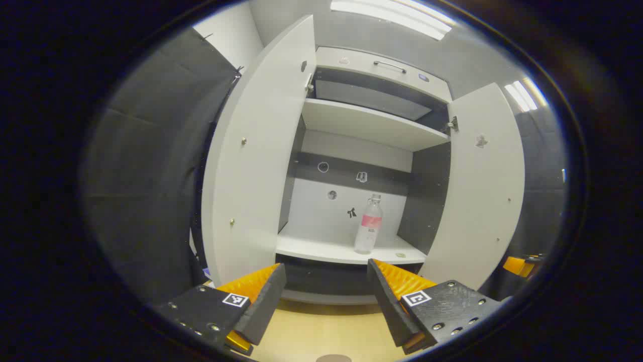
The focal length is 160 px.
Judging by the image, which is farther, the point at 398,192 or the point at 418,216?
the point at 398,192

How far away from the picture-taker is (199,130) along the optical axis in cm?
71.3

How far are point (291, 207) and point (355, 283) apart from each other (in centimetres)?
46.3

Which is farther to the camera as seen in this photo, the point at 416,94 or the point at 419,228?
the point at 419,228

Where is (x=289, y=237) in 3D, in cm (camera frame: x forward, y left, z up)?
(47.7, 10.4, -19.1)

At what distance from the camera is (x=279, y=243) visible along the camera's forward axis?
41.4 centimetres

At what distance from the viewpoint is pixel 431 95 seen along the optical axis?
1.294ft

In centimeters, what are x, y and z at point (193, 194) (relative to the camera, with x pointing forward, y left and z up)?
(75.7, 78.9, -7.2)

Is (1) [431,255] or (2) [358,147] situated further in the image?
(2) [358,147]

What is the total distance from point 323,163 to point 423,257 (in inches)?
22.72

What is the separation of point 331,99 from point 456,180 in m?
0.647

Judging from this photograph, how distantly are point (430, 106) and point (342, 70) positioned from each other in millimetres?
389

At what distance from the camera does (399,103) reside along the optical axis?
1.808 feet

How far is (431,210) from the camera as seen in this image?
0.475 m

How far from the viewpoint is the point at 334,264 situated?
0.670 meters

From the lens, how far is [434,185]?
48.8 centimetres

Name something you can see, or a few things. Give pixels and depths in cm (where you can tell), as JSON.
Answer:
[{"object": "clear bottle", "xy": [367, 225]}, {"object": "open cabinet", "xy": [362, 125], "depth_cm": 52.8}]

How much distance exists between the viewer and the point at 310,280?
1.695 ft
